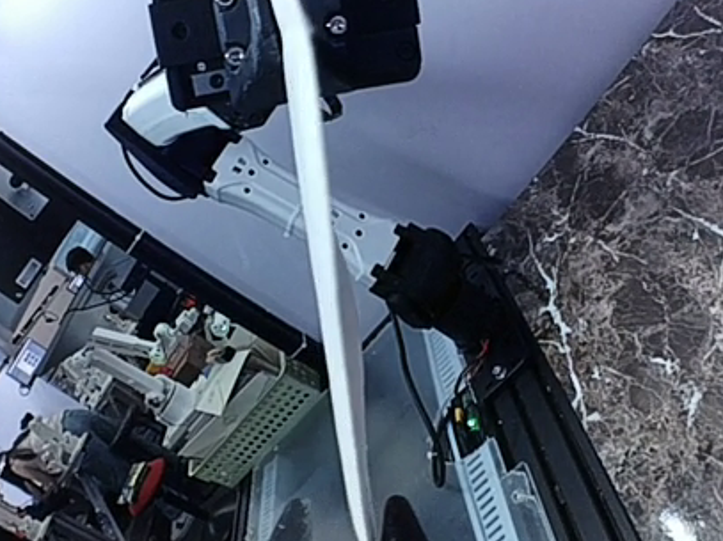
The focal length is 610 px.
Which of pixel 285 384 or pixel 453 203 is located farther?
pixel 285 384

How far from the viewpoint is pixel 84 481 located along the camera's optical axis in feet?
10.468

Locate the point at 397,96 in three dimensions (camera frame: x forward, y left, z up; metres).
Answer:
(0.735, -0.045, 0.216)

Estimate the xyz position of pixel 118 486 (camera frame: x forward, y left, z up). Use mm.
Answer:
(3238, 1407, -1295)

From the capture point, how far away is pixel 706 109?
518 mm

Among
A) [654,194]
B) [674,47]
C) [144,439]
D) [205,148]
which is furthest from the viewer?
[144,439]

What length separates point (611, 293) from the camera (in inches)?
20.31

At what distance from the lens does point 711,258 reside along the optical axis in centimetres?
43.2

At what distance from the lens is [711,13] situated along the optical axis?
57.8 cm

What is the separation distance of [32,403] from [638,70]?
13.335 feet

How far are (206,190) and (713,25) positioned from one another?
22.88 inches

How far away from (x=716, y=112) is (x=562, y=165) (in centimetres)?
22.9

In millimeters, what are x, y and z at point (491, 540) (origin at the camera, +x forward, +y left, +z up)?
(465, -107, -224)

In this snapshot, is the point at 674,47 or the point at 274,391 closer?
the point at 674,47

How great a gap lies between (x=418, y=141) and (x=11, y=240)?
2.092ft

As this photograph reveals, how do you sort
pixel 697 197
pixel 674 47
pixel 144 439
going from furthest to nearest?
pixel 144 439
pixel 674 47
pixel 697 197

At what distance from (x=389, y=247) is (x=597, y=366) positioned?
0.224 metres

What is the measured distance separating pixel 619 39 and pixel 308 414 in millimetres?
703

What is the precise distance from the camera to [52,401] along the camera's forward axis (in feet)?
12.178

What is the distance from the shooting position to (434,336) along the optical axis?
74.4 cm

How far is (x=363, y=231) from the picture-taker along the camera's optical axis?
1.915 feet

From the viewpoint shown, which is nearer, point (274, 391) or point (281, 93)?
point (281, 93)

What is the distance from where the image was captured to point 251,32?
207mm
